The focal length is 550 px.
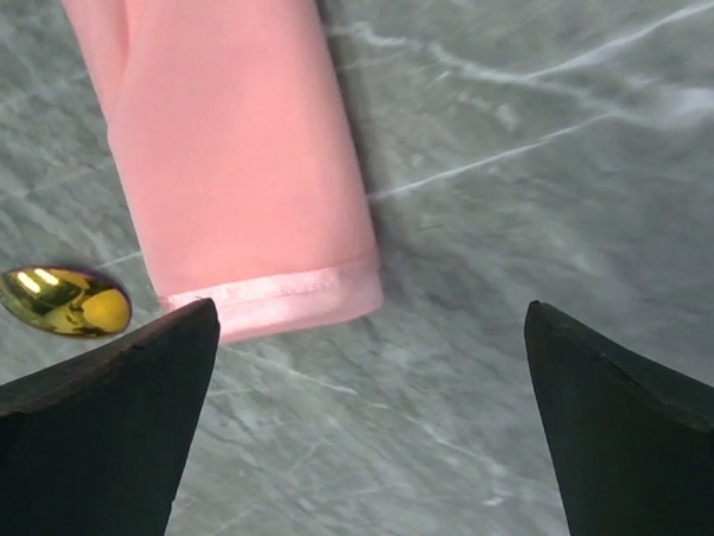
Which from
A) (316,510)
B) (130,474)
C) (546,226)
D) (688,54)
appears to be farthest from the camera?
(316,510)

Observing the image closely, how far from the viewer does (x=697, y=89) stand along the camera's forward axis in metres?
0.16

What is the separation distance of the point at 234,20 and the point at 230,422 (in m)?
0.19

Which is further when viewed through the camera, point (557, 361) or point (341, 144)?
point (341, 144)

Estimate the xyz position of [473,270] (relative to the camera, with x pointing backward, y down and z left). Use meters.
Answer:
(-0.203, 0.001, -0.044)

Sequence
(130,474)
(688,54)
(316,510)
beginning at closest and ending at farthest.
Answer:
(130,474) < (688,54) < (316,510)

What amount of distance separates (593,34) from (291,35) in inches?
3.61

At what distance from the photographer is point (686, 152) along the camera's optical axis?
6.54 inches

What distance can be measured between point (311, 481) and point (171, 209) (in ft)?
0.51

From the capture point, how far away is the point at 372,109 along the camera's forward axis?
7.34 inches

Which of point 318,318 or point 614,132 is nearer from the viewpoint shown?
point 614,132

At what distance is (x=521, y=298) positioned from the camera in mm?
204

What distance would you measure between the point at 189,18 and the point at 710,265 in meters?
0.19

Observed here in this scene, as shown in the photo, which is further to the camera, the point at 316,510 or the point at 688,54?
the point at 316,510

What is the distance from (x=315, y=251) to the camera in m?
0.19

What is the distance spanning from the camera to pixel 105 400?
0.315ft

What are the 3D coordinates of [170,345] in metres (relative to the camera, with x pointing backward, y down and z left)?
(-0.122, 0.017, 0.040)

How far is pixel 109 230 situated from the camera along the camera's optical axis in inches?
9.38

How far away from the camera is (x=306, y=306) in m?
0.20

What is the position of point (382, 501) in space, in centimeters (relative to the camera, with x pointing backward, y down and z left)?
(-27.1, 11.4, -1.2)

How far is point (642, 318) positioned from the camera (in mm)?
195

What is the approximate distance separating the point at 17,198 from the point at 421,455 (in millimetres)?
211
